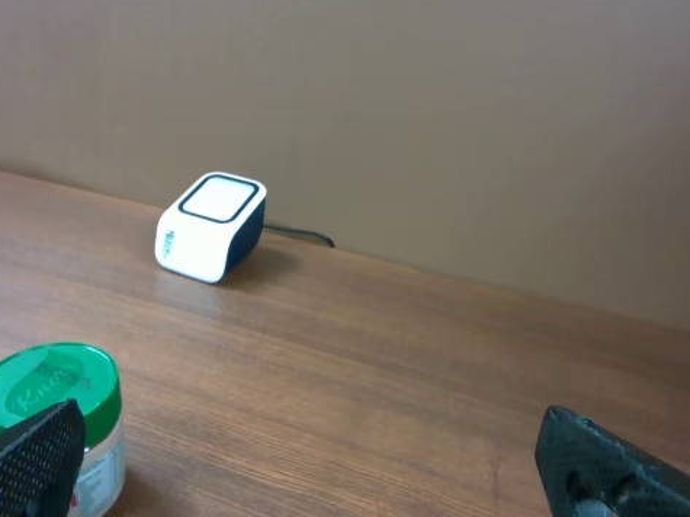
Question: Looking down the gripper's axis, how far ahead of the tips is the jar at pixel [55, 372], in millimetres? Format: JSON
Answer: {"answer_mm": 126}

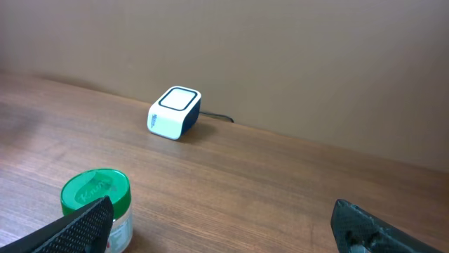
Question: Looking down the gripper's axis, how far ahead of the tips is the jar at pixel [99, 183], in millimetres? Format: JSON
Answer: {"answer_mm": 126}

